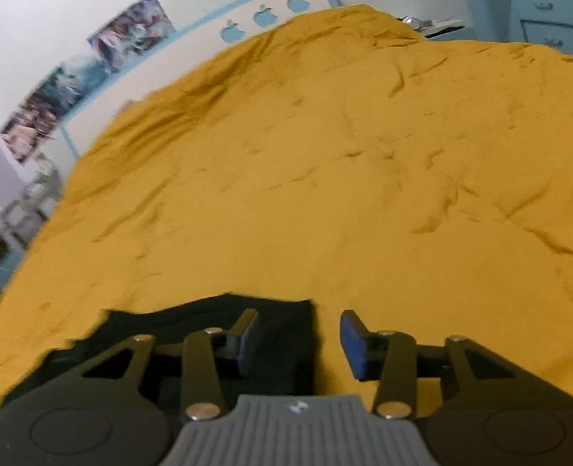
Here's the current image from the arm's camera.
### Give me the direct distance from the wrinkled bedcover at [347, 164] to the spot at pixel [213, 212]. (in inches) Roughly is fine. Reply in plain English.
Approximately 7 inches.

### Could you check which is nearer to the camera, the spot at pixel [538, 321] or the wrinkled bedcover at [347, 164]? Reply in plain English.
It looks like the spot at pixel [538, 321] is nearer.

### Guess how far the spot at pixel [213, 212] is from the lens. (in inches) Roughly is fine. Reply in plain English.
17 inches from the camera.

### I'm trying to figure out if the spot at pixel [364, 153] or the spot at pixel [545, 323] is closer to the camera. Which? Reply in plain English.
Going with the spot at pixel [545, 323].

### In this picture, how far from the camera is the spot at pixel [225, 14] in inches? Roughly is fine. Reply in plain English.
Around 50 inches.

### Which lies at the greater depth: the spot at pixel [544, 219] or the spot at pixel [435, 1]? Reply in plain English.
The spot at pixel [435, 1], it's more distant.

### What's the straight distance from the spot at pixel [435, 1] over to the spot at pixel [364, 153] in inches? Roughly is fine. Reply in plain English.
Looks like 67 inches.

